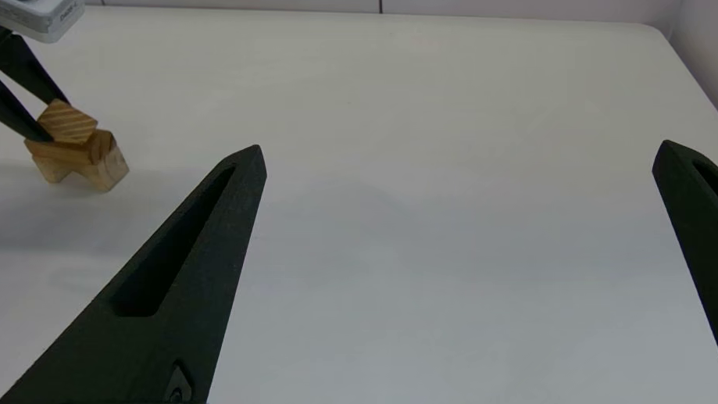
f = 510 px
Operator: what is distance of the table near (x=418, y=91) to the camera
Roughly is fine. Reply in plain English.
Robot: It's roughly 0.54 metres from the lens.
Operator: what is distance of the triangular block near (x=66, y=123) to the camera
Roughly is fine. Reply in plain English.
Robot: It's roughly 0.41 metres from the lens.
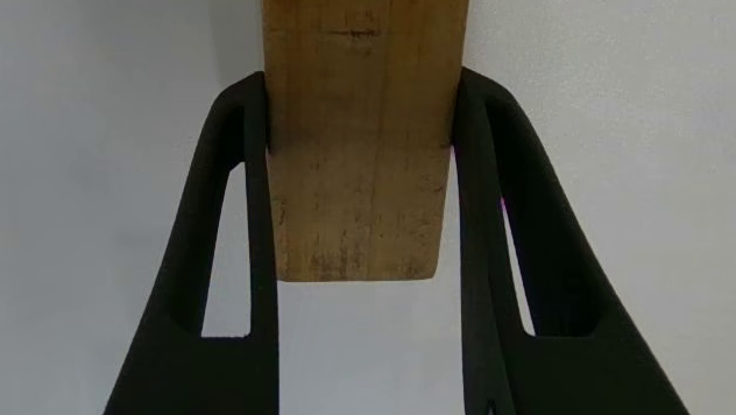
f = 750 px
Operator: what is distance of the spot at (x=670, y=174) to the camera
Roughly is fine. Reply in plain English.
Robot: It's roughly 0.21 metres from the lens.
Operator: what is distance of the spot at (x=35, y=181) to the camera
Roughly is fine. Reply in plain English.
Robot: It's roughly 0.19 metres from the lens.
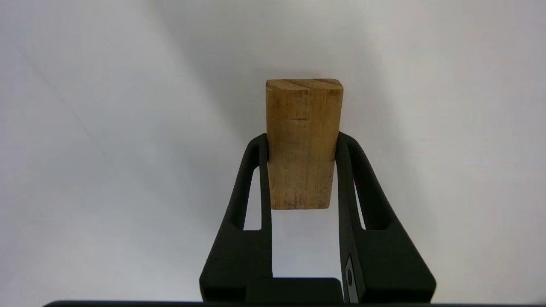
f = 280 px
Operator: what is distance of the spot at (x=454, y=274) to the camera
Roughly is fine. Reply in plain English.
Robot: It's roughly 0.24 metres from the lens.
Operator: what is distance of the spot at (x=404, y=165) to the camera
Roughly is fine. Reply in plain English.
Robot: It's roughly 0.19 metres from the lens.
